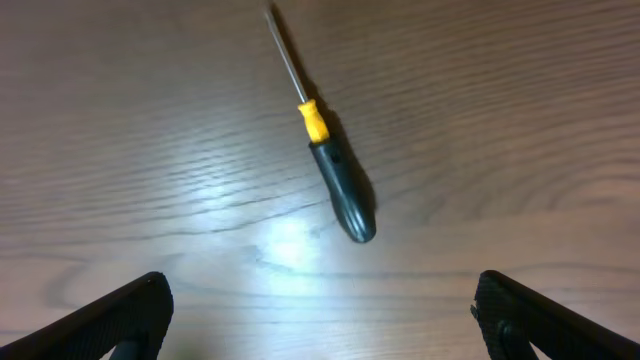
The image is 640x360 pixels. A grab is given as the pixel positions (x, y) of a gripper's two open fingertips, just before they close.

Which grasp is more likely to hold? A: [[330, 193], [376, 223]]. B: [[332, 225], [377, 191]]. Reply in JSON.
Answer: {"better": "B", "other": "finger_hits_object"}

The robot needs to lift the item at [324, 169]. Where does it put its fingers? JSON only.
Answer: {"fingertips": [[306, 183], [368, 158]]}

